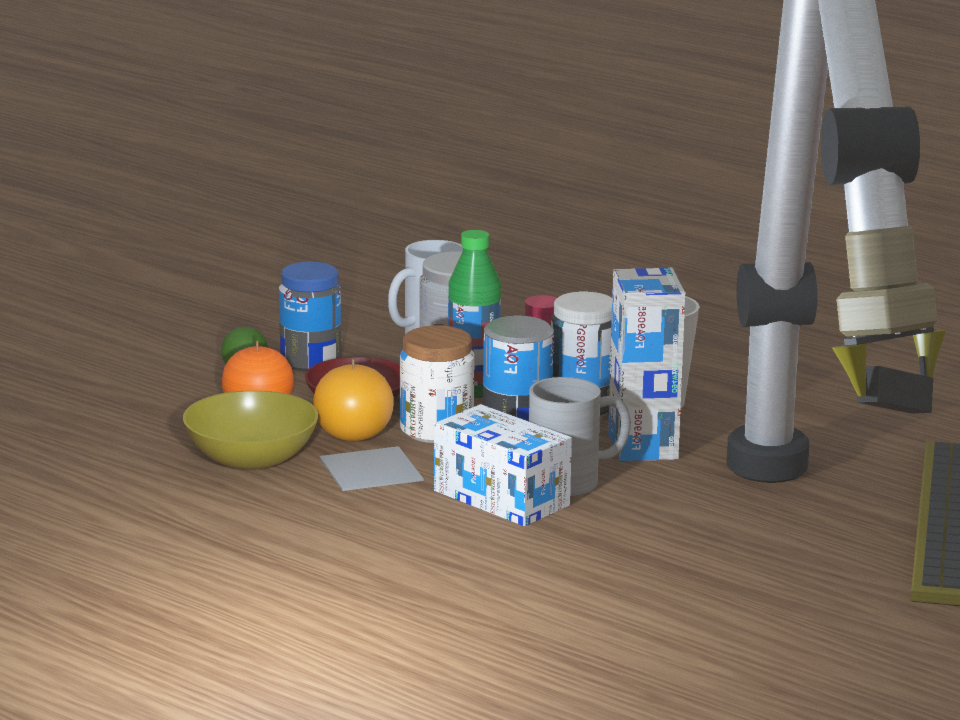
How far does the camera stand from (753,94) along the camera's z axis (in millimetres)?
4145

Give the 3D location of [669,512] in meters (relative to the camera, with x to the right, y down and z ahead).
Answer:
(0.189, 0.152, 2.754)

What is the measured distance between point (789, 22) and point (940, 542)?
0.519 meters

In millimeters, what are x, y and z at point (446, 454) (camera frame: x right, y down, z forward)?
(-34, 95, 2768)

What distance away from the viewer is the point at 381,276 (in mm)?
3384

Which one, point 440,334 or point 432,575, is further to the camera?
point 440,334

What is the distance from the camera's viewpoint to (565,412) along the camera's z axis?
2.754m

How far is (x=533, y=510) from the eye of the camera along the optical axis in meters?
2.723

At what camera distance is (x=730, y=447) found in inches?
111.71

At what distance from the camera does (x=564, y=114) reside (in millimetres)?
4036

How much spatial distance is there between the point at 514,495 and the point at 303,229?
91.9 cm

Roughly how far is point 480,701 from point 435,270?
77.0 cm

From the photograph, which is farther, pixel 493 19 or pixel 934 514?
pixel 493 19

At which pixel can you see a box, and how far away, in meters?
(502,464), 2.716 meters

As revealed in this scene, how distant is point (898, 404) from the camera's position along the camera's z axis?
91.14 inches

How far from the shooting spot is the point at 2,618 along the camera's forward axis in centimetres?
252.3

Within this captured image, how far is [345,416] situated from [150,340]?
1.302 feet
